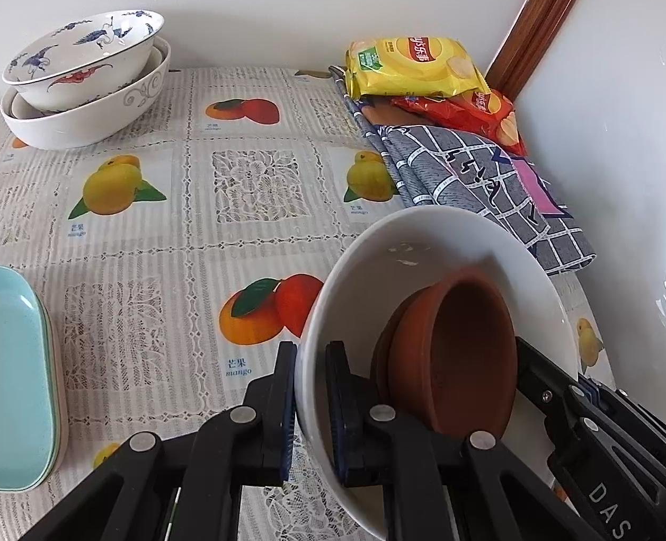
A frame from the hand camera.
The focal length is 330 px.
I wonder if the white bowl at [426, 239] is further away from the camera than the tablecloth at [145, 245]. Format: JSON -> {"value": false}
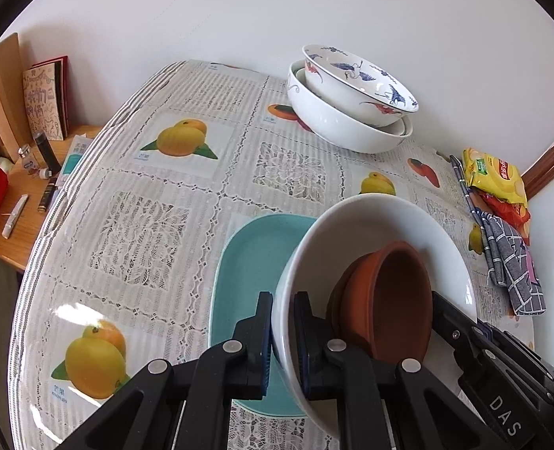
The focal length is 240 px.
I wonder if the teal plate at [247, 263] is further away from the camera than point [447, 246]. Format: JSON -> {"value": true}
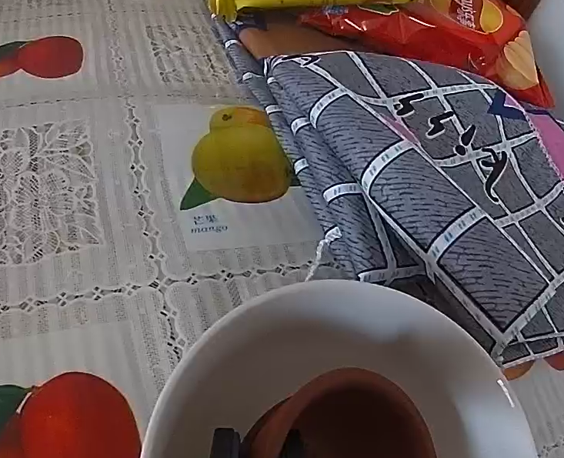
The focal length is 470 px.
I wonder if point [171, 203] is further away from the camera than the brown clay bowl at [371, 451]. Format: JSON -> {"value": true}
